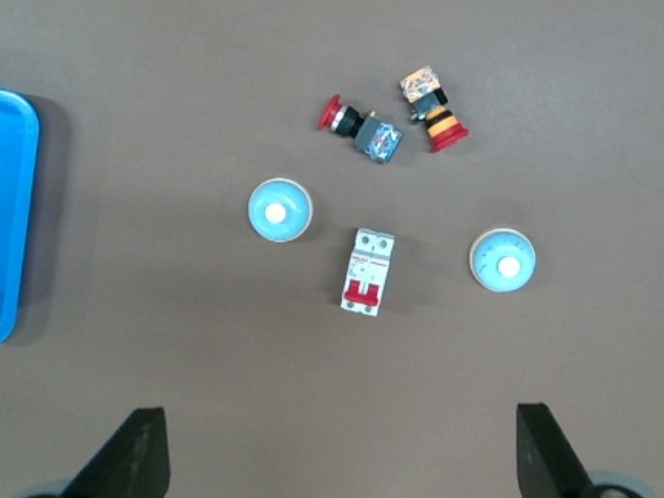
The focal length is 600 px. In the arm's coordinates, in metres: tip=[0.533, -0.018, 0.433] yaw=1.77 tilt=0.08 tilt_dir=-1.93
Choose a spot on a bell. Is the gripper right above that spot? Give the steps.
Bell: at (503, 261)
Spot straight below the gripper: (394, 225)
Error right in the picture ≈ 0.104 m
Error up in the picture ≈ -0.029 m
Picture right, in the arm's axes = (cos(yaw), sin(yaw)) = (cos(1.77), sin(1.77)) = (-0.198, 0.980)
Picture up, in the arm's axes = (-sin(yaw), cos(yaw)) = (-0.980, -0.198)
Move = error right × picture right + error up × picture up = 0.104 × (-0.198, 0.980) + (-0.029) × (-0.980, -0.198) = (0.008, 0.108) m
Goal = tip + move = (0.533, -0.018) + (0.008, 0.108) = (0.541, 0.090) m
Distance to move = √(0.008² + 0.108²) = 0.108 m
Lined up (within 0.02 m)? 0.108 ≥ 0.02, so no
